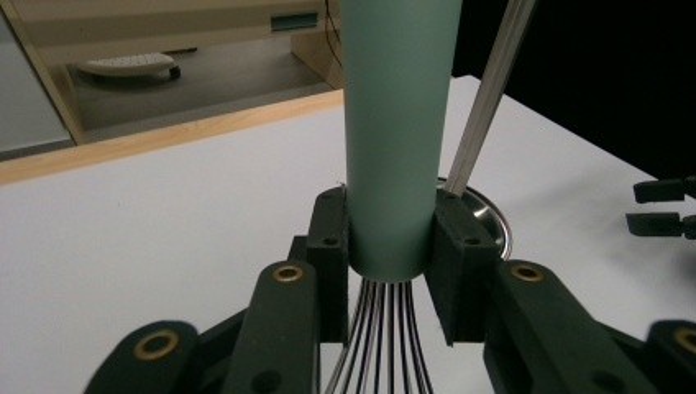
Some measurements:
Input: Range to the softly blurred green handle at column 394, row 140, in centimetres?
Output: It's 7.6 centimetres away.
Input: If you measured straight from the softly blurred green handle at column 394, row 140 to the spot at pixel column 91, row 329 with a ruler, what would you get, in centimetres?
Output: About 29.8 centimetres.
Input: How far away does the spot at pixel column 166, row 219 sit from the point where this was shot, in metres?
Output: Roughly 0.348 metres from the viewpoint.
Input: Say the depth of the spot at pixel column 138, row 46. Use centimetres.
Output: It's 129.0 centimetres away.
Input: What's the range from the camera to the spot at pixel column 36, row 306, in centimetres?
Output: I'd say 27.3 centimetres.
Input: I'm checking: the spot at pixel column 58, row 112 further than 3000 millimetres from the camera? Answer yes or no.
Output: No
